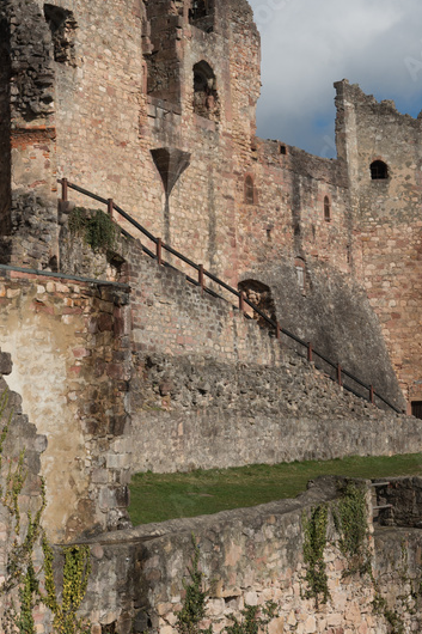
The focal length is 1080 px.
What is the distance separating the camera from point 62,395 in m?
8.91

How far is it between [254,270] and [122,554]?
853 inches

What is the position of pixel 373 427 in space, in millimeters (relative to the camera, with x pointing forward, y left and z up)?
(21653, -3179, -2155)

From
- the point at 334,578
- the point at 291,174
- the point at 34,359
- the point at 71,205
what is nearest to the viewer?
the point at 34,359

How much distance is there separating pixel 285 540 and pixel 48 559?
3013 millimetres

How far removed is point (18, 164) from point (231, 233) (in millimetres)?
12255

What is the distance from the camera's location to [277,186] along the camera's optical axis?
30.9 metres

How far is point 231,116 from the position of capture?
94.2ft

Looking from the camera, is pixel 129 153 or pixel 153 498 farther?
pixel 129 153

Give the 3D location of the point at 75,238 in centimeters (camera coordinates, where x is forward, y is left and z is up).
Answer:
(1654, 208, 121)

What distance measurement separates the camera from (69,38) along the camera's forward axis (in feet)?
75.8

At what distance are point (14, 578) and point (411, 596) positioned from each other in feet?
21.2

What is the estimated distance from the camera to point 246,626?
374 inches

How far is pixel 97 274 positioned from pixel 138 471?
362 centimetres

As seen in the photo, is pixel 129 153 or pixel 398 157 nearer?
pixel 129 153

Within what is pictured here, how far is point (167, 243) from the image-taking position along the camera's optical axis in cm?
2537

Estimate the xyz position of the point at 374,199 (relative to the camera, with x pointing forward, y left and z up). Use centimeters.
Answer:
(3431, -516, 373)

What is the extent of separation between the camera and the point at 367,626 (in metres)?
11.5

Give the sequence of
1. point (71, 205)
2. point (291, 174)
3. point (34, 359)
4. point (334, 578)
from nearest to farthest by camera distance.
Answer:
point (34, 359)
point (334, 578)
point (71, 205)
point (291, 174)

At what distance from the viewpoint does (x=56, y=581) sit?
7841 mm

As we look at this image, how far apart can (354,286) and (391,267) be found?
1.44 metres

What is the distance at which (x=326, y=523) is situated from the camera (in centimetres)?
1083

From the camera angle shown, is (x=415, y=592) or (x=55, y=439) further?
(x=415, y=592)
